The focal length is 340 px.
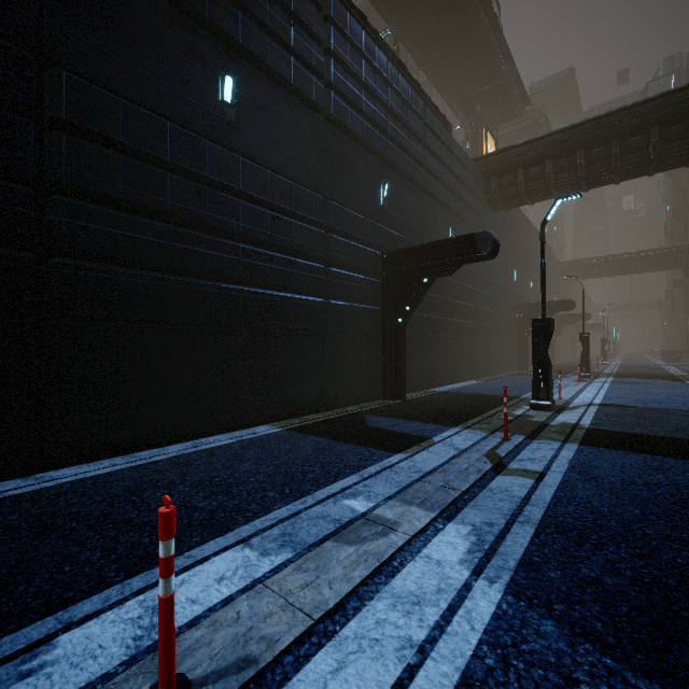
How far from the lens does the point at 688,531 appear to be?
3.24 metres

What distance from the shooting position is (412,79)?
14852mm

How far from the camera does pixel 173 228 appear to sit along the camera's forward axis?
6.31 metres

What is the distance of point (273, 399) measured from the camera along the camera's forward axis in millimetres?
8305

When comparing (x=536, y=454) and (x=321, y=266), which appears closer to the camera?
(x=536, y=454)

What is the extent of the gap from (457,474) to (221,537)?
3.05 m

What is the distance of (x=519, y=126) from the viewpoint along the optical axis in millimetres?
38344

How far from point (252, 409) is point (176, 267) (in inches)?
134

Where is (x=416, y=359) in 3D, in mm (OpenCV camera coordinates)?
(2883, 585, 13875)

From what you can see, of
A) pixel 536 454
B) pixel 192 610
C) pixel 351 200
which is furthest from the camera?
pixel 351 200

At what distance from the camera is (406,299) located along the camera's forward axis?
1113 cm

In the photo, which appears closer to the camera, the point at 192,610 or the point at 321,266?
the point at 192,610

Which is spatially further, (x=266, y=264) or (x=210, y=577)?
(x=266, y=264)

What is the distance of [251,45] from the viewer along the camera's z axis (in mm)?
7668

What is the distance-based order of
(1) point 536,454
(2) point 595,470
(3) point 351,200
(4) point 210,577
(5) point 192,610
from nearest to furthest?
(5) point 192,610
(4) point 210,577
(2) point 595,470
(1) point 536,454
(3) point 351,200

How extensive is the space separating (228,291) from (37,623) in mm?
5767

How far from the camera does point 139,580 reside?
259cm

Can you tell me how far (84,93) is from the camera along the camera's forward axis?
208 inches

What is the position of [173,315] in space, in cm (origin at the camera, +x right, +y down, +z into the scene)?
(-312, -52, 630)

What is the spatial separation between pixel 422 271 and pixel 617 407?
6.77 metres

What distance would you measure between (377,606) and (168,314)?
565cm

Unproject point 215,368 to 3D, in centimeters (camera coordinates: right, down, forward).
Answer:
(-267, 50, 715)

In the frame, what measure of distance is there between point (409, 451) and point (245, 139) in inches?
296
